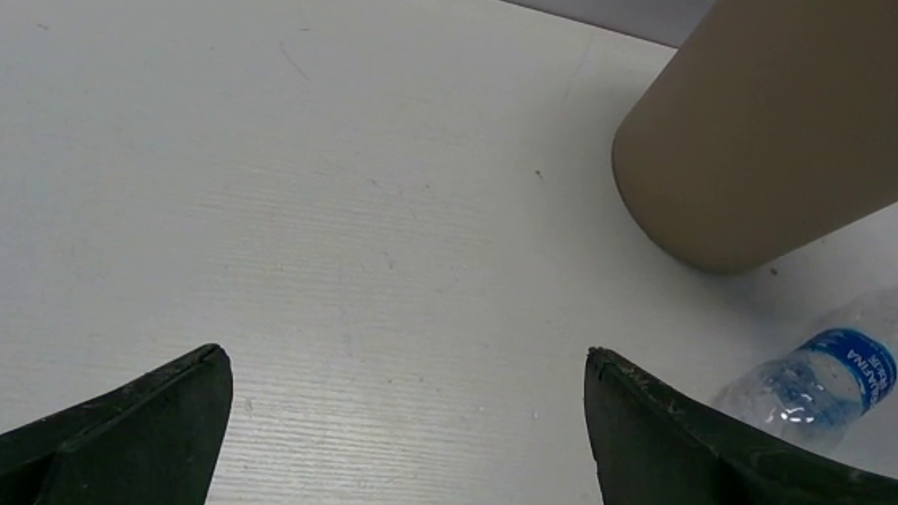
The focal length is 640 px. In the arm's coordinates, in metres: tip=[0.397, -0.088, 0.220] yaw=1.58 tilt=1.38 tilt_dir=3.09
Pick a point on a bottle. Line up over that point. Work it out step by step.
Bottle: pixel (887, 337)
Spot straight below the gripper: (287, 497)
Gap right in the picture: about 0.379 m
Gap up in the picture: about 0.116 m
Picture right, in the arm's axes = (cos(yaw), sin(yaw)) = (cos(1.58), sin(1.58)) = (-0.009, 1.000)
Picture up, in the arm's axes = (-sin(yaw), cos(yaw)) = (-1.000, -0.009)
Move = gap right * picture right + gap up * picture up = 0.379 * (-0.009, 1.000) + 0.116 * (-1.000, -0.009) = (-0.119, 0.378) m
Target = tip + move = (0.397, -0.088) + (-0.119, 0.378) = (0.278, 0.290) m
Length of the move = sqrt((-0.119)^2 + 0.378^2) = 0.396 m
Lined up already (within 0.02 m)? 0.396 >= 0.02, so no
